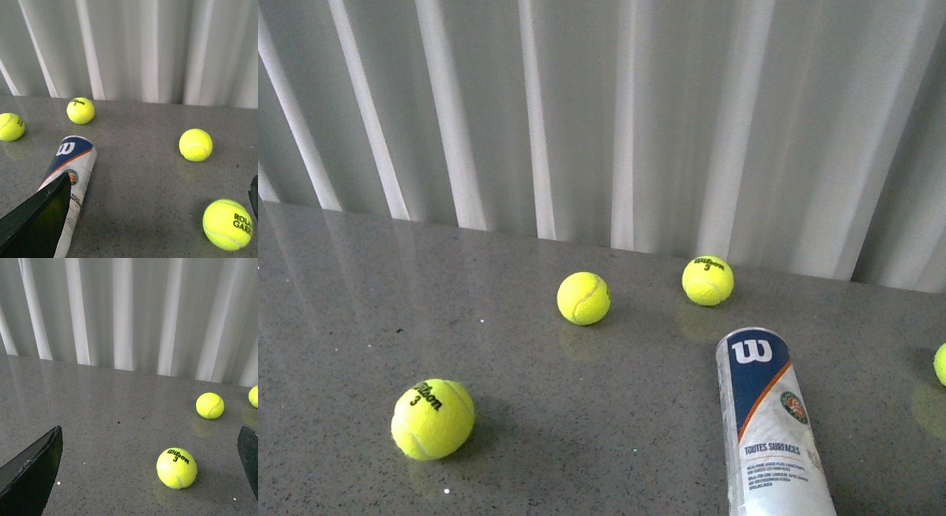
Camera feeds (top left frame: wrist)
closer one? the surface at x=151, y=187 / the ball near x=227, y=224
A) the surface at x=151, y=187
B) the ball near x=227, y=224
B) the ball near x=227, y=224
closer one? the surface at x=87, y=218 / the surface at x=114, y=35
A) the surface at x=87, y=218
B) the surface at x=114, y=35
A) the surface at x=87, y=218
closer one? the surface at x=29, y=207 / the surface at x=199, y=42
A) the surface at x=29, y=207
B) the surface at x=199, y=42
A) the surface at x=29, y=207
What's the range from the camera to the surface at x=126, y=51?
A) 39.5 cm
B) 59.4 cm
B) 59.4 cm
depth of the surface at x=108, y=31
A) 30.5 cm
B) 54.8 cm
B) 54.8 cm
what is distance between the surface at x=87, y=218 and the ball near x=227, y=224
A) 22.4 cm
B) 37.1 cm
A) 22.4 cm
Give the 3D distance separating the surface at x=199, y=42 and the surface at x=151, y=187.
A) 105.4 cm
B) 36.1 cm
C) 73.7 cm
D) 51.6 cm
B) 36.1 cm
